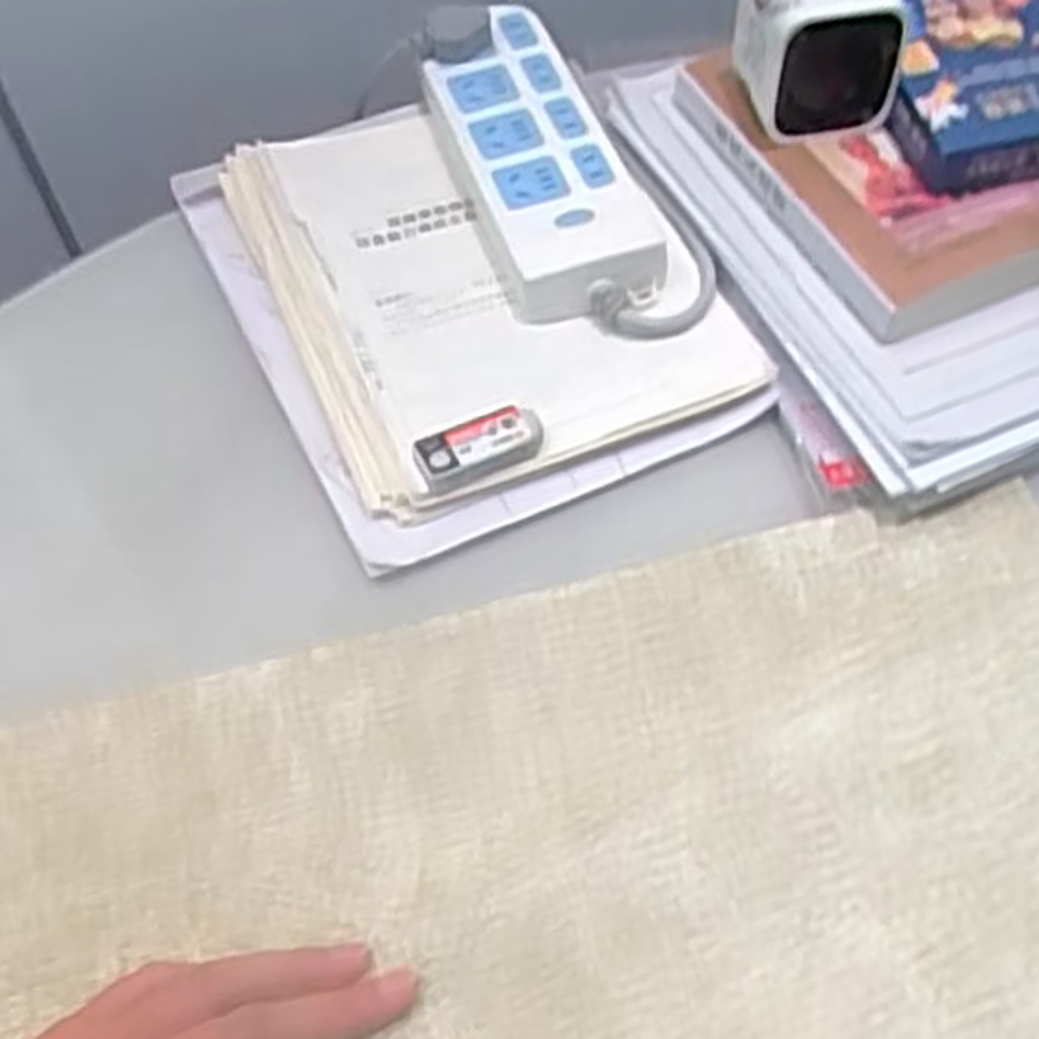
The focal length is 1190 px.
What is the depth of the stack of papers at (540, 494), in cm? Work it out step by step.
Endpoints: (171, 179), (769, 411)
Actual span ≈ 32.2 cm
Apparent span = √((769 − 171)² + (411 − 179)²) = 641 px
Depth = focal length × actual span / apparent span = 1190 × 32.2 / 641 = 59.8 cm
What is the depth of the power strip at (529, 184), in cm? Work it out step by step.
Endpoints: (502, 4), (636, 298)
Actual span ≈ 16.9 cm
Apparent span = √((636 − 502)² + (298 − 4)²) = 323 px
Depth = focal length × actual span / apparent span = 1190 × 16.9 / 323 = 62.3 cm
